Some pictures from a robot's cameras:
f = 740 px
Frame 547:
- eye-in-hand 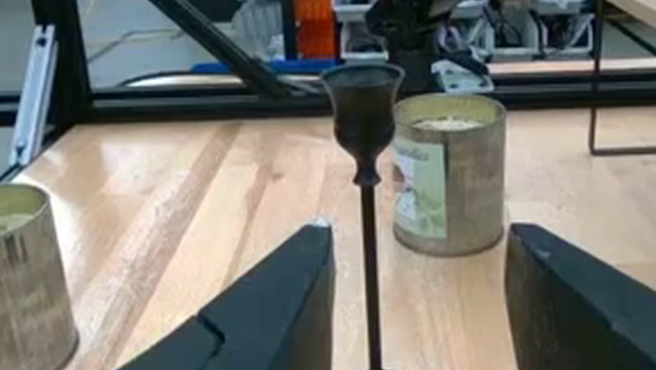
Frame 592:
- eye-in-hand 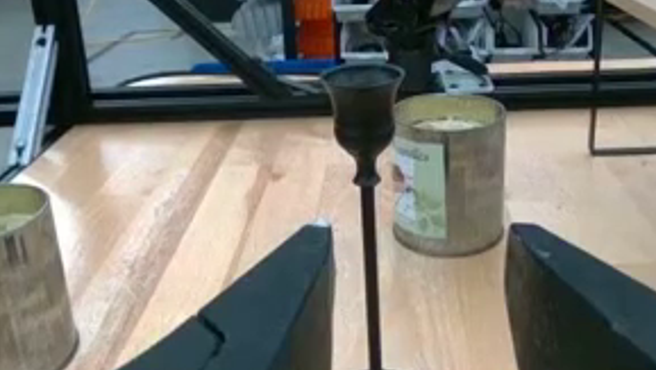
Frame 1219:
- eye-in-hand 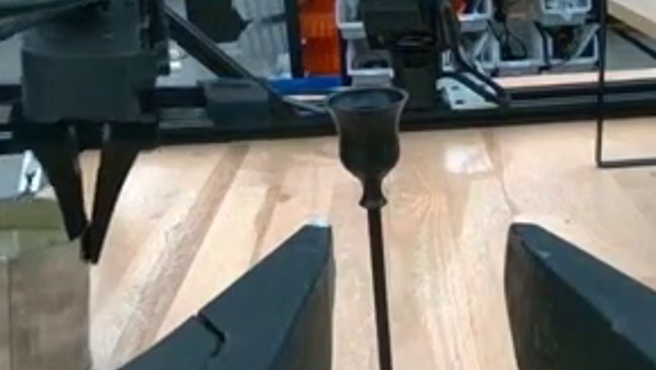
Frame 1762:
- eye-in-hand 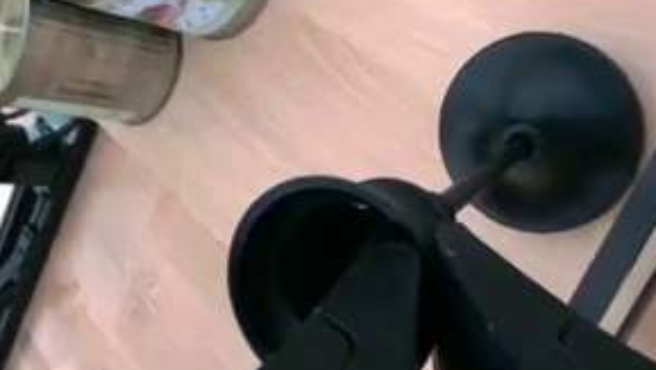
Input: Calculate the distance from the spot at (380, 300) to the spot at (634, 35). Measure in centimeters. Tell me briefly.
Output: Around 19.9 centimetres.
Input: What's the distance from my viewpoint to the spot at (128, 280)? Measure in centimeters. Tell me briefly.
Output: Somewhere near 66.6 centimetres.
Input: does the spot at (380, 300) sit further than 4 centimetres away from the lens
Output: Yes.
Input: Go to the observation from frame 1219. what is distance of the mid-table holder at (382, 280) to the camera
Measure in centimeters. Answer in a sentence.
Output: It's 30.1 centimetres away.
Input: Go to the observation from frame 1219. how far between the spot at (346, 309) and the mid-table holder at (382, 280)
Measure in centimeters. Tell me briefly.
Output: About 16.3 centimetres apart.
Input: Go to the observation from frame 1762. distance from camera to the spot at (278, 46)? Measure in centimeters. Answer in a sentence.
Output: Its depth is about 35.2 centimetres.
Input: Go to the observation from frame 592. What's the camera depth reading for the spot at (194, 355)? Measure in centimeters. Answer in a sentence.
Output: It's roughly 6.8 centimetres from the lens.
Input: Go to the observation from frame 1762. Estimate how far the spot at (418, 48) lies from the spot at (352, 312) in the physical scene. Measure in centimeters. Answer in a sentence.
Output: It comes to 23.5 centimetres.
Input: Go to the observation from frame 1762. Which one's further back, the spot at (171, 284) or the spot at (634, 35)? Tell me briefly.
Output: the spot at (171, 284)
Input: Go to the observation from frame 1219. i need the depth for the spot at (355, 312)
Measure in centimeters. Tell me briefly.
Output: 45.6 centimetres.
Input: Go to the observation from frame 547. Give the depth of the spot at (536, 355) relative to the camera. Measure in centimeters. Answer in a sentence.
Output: The depth is 9.3 centimetres.
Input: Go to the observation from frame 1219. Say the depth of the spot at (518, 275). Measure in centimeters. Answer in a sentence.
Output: I'd say 9.8 centimetres.
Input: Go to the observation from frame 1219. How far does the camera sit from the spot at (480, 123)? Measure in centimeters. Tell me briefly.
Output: Approximately 75.6 centimetres.
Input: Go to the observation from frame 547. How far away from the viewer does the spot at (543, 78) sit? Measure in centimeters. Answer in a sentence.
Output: The spot at (543, 78) sits about 77.9 centimetres away.
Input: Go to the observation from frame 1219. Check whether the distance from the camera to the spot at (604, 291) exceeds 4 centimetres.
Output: Yes.
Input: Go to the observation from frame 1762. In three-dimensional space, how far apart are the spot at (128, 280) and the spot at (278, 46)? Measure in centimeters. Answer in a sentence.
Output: They're about 38.0 centimetres apart.
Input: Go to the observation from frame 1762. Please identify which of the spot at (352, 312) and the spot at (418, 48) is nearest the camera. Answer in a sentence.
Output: The spot at (352, 312) is nearer.
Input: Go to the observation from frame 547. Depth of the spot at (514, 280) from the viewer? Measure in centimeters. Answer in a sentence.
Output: It's about 10.1 centimetres away.
